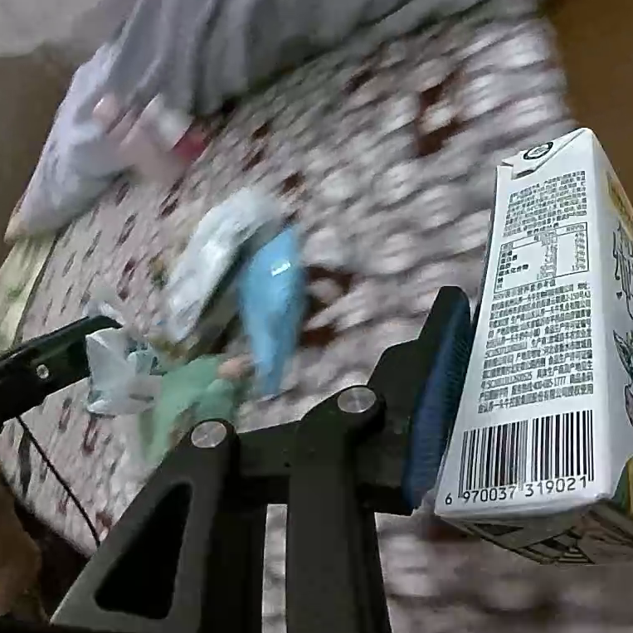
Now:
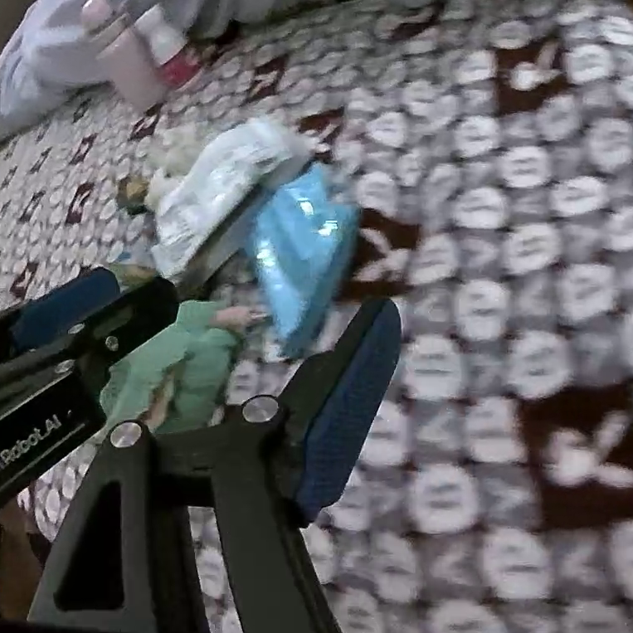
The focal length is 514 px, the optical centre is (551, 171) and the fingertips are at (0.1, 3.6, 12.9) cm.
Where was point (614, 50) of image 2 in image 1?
[509, 75]
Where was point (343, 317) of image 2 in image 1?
[300, 361]
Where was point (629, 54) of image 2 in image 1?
[525, 75]
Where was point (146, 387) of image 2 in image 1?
[168, 430]
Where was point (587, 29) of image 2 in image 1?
[486, 58]
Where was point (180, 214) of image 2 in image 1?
[184, 285]
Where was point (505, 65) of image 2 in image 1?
[425, 106]
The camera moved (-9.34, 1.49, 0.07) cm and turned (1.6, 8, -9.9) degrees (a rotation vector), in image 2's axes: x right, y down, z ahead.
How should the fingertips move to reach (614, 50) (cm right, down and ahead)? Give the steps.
Match in image 1: (509, 75)
Lens distortion: small
With the camera's turn undone = (509, 75) rotated by (-1.6, -8, 9.9) degrees = (453, 76)
Parallax in x = 453 - 614 = -161 px
Pixels from centre = 453 - 551 = -98 px
Depth = (focal length · move right - pixels from centre · move ahead) / parallax = (514 · (-9.34) - (-98) · 0.07) / (-161) = (-4800.76 - (-6.86)) / (-161) = -4793.9 / (-161) = 29.8 cm
Right of the camera ≈ 3.7 cm
Down from the camera ≈ -7.2 cm
Offset = (right, down, depth) - fingertips = (3.7, -7.2, 29.8) - (0.1, 3.6, 12.9) = (3.6, -10.8, 16.9) cm
Would the fingertips close on that exact spot? no
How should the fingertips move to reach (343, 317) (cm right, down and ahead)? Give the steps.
Match in image 1: (300, 361)
Lens distortion: too large to triangulate
Depth by eye ≈ 22.8 cm
Right of the camera ≈ -10.1 cm
Down from the camera ≈ 7.1 cm
Offset = (right, down, depth) - fingertips = (-10.1, 7.1, 22.8) - (0.1, 3.6, 12.9) = (-10.2, 3.5, 9.9) cm
Would the fingertips close on that exact spot? no
